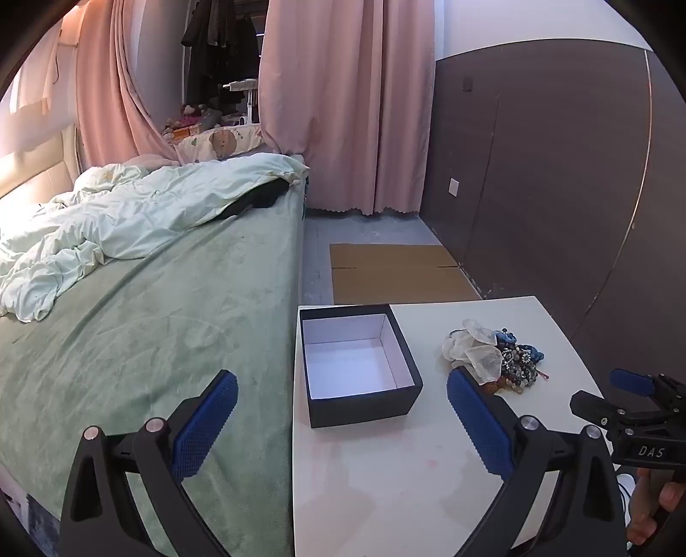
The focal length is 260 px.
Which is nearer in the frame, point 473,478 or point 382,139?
point 473,478

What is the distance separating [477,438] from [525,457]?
28mm

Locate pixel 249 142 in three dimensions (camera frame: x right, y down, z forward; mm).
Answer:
(-613, -993, 1449)

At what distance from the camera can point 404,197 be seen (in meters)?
1.680

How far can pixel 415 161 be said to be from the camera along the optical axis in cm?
152.3

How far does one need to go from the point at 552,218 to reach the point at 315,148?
1.379 metres

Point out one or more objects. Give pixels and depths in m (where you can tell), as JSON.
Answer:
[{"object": "green velvety cover", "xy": [180, 300], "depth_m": 0.389}, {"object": "rumpled pale mint duvet", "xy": [128, 214], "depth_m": 0.557}, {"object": "flattened brown cardboard sheet", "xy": [398, 274], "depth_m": 1.275}, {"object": "dark brown wall panel", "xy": [557, 171]}]

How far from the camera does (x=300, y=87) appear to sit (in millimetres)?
1170

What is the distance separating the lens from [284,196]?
80.4 cm

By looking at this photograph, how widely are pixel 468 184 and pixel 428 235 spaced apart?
511 mm

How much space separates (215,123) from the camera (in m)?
1.767

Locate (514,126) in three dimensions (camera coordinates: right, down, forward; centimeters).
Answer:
(69.7, -67.8, 73.8)

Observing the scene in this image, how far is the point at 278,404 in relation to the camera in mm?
268

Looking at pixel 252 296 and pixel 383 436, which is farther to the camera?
pixel 252 296

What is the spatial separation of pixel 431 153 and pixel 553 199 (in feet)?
3.532

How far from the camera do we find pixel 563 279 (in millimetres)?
641

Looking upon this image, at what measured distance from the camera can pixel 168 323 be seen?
1.126ft

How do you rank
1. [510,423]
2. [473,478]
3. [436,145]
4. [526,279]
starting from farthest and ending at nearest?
[436,145] > [526,279] > [473,478] > [510,423]
